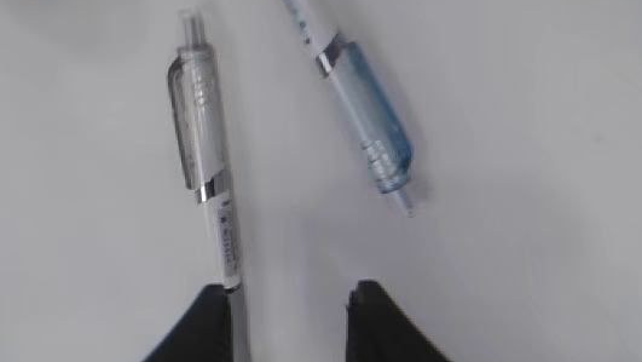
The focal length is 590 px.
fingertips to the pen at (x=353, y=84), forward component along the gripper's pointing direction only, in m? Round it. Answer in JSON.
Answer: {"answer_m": 0.09}
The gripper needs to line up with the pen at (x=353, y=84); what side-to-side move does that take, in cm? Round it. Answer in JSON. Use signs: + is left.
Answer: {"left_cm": -2}
